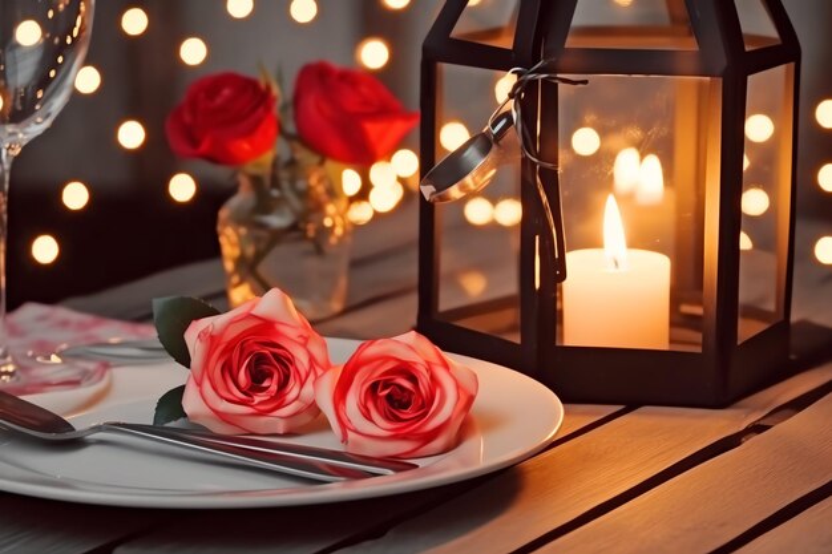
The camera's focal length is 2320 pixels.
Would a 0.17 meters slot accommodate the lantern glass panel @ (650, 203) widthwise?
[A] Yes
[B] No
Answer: [A] Yes
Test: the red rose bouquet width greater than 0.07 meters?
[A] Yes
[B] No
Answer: [A] Yes
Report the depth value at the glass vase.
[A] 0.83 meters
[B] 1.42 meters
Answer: [B] 1.42 meters
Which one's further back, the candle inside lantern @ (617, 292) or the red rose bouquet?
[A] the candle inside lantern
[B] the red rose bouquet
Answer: [B] the red rose bouquet
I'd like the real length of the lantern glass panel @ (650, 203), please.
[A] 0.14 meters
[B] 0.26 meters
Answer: [A] 0.14 meters
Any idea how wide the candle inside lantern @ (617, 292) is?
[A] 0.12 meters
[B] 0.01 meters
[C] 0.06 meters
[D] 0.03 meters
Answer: [C] 0.06 meters
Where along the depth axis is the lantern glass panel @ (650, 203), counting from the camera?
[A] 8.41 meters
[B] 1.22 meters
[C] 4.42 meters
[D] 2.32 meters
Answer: [B] 1.22 meters
